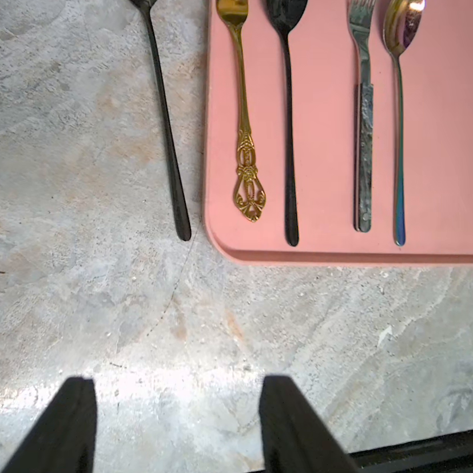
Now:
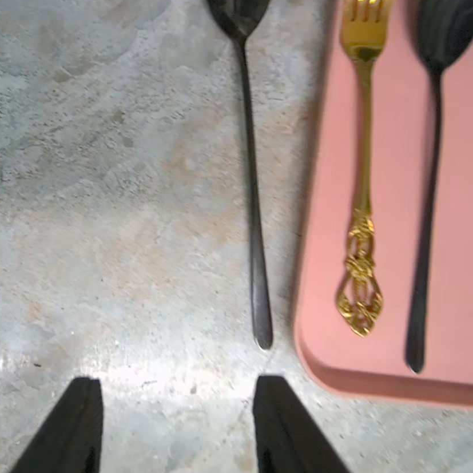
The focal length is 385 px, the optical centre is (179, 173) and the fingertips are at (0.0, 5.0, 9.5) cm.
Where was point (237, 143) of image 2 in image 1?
[150, 86]
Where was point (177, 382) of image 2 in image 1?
[121, 275]
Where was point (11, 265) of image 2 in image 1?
out of view
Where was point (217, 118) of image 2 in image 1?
[133, 67]
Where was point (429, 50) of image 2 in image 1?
[277, 18]
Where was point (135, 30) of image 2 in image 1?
[64, 0]
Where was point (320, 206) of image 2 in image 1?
[215, 130]
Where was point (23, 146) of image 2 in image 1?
out of view
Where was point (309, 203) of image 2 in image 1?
[207, 129]
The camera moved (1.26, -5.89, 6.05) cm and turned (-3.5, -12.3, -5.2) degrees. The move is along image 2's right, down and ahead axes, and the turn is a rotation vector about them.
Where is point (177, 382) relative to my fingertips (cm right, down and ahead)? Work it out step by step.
Same point in image 1: (121, 275)
Lens distortion: small
Corrected for the turn = (121, 275) rotated by (3.5, 12.3, 5.2) degrees = (197, 247)
Disparity in y = 247 − 382 = -135 px
Pixels from centre = 247 − 173 = 74 px
Depth = (focal length × move down − pixels from centre × move ahead) / disparity = (385 × (-5.89) − 74 × 6.05) / (-135) = (-2267.65 − 447.7) / (-135) = -2715.35 / (-135) = 20.1 cm
Right of the camera ≈ -0.1 cm
Down from the camera ≈ 10.3 cm
From the fingertips = (right, down, depth) − fingertips = (-0.1, 10.3, 20.1) − (0.0, 5.0, 9.5) = (-0.1, 5.3, 10.6) cm
Between the fingers? no
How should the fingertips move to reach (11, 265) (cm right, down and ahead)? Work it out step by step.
Same point in image 1: out of view, so can't triangulate
Depth by eye ≈ 19.7 cm
Right of the camera ≈ -8.6 cm
Down from the camera ≈ 4.4 cm
From the fingertips = (right, down, depth) − fingertips = (-8.6, 4.4, 19.7) − (0.0, 5.0, 9.5) = (-8.6, -0.6, 10.2) cm
Between the fingers? no
